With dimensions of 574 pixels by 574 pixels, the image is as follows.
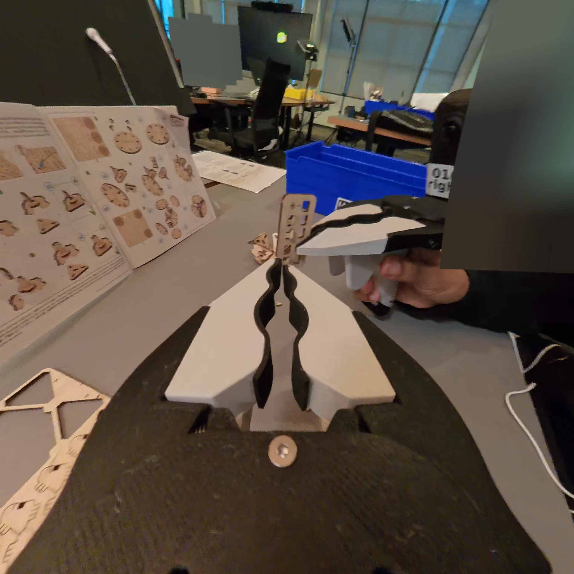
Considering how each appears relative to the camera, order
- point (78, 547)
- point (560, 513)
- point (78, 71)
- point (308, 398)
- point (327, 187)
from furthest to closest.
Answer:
point (327, 187)
point (78, 71)
point (560, 513)
point (308, 398)
point (78, 547)

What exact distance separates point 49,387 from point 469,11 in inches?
303.52

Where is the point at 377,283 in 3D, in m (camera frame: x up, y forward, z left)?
(0.003, 0.248, -0.093)

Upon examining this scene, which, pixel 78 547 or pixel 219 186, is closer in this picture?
pixel 78 547

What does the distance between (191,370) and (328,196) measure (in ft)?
1.563

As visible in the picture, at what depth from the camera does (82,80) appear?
263 mm

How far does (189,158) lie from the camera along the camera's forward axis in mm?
378

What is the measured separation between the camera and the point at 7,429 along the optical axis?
6.53 inches

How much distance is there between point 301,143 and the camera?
166.93 inches

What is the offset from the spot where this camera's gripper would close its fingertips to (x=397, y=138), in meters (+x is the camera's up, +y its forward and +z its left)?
(0.885, 1.307, -0.668)

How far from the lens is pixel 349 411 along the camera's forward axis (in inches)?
2.38

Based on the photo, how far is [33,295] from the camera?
0.208 meters

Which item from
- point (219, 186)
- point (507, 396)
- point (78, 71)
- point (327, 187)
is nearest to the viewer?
point (507, 396)

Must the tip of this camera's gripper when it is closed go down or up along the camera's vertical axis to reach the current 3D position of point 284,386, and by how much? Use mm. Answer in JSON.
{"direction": "down", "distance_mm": 104}

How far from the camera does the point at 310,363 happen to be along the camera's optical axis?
0.242 ft

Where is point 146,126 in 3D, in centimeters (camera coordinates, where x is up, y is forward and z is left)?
(20.8, 31.2, 18.1)

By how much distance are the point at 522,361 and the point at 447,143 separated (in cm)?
26.5

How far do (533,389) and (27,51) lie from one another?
0.605 m

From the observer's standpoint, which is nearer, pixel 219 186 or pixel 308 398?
pixel 308 398

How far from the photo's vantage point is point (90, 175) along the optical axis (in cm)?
25.5

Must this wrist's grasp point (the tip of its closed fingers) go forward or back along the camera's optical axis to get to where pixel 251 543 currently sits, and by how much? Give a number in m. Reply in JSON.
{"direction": "back", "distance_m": 0.114}

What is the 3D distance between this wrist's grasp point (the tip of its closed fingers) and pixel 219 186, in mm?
484

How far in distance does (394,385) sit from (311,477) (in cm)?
3.5

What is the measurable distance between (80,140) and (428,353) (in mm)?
432

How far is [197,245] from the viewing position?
36.7 cm

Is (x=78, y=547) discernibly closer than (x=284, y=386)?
Yes

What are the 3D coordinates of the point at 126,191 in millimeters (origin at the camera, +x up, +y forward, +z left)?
(115, 289, 193)
